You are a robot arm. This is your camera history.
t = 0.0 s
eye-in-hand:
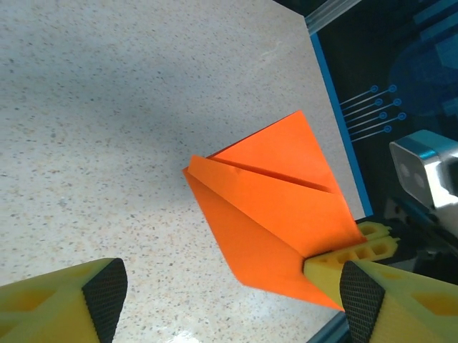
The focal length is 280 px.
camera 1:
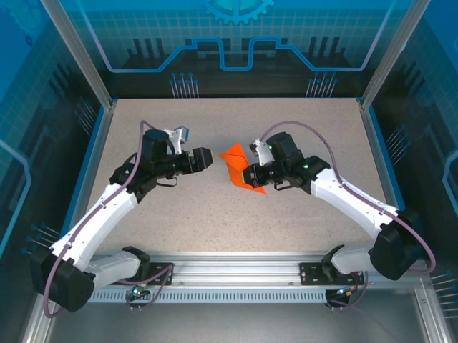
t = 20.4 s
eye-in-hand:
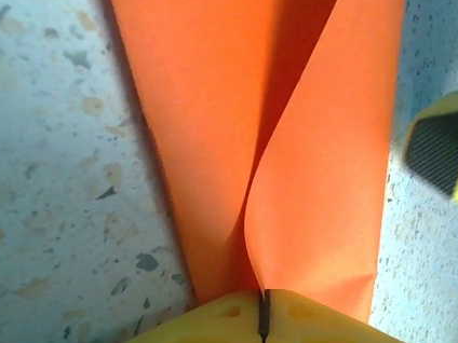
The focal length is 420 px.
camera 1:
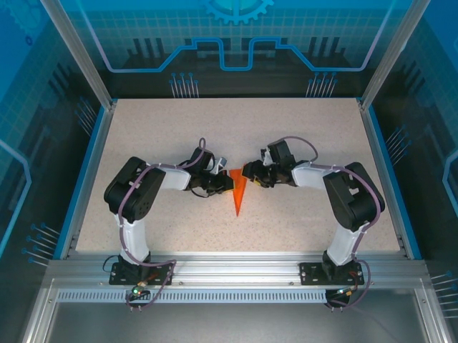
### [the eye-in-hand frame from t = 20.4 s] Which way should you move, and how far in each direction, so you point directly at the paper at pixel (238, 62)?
0.01 m to the left / 0.05 m up

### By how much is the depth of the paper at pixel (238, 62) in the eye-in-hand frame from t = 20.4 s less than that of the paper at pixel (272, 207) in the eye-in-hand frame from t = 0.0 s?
0.11 m

